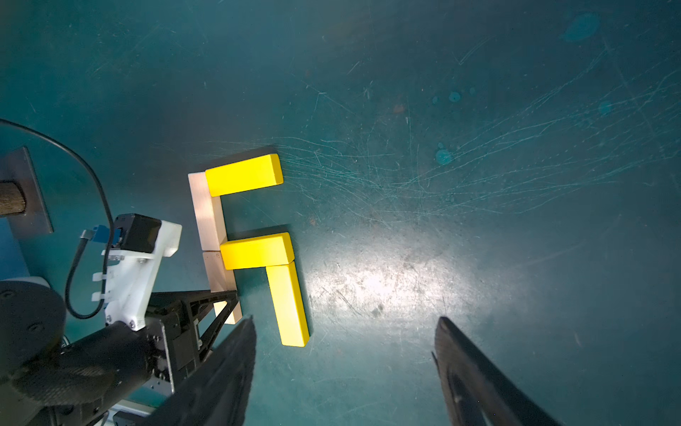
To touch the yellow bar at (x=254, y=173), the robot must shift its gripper 9.0 centimeters left, 0.6 centimeters up and 17.3 centimeters forward.
